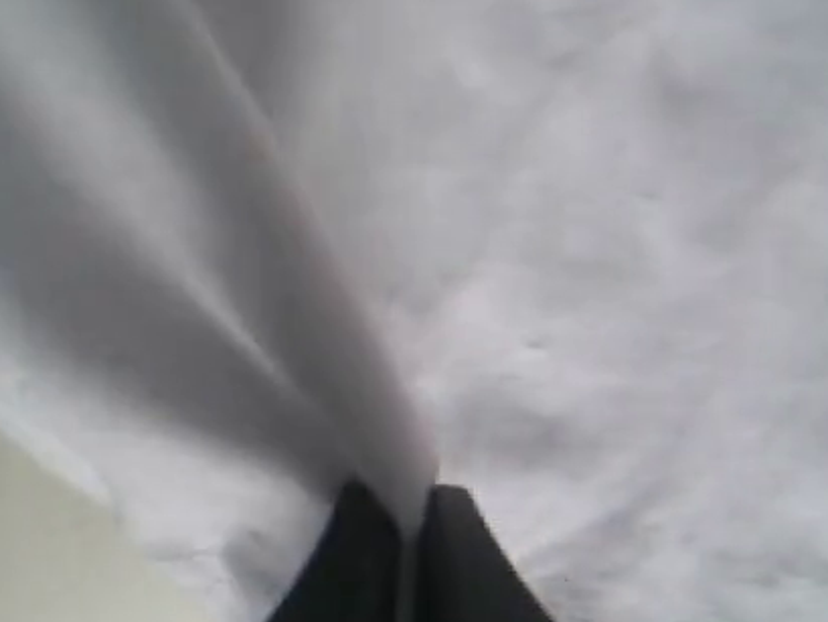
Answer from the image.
Quick check: fingertips to the T-shirt at (667, 240), along the approach axis, how far? Give it in millimeters. Return JSON. -> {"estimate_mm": 66}
Determine the lateral and vertical displacement of the end effector required to align it with the T-shirt at (667, 240) in the gripper frame. Give it in millimeters. Return JSON. Positive means right and down. -> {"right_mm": 47, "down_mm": -19}
